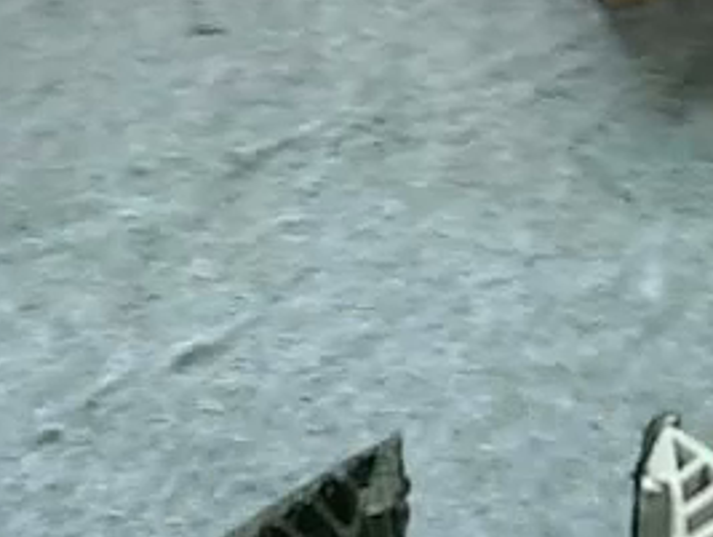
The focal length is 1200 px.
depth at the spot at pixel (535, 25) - 245 mm
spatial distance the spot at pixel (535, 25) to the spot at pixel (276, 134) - 59 mm
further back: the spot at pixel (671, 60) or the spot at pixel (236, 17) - the spot at pixel (236, 17)
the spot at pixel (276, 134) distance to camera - 258 mm
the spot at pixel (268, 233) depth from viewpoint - 251 mm
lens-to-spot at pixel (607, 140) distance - 231 mm
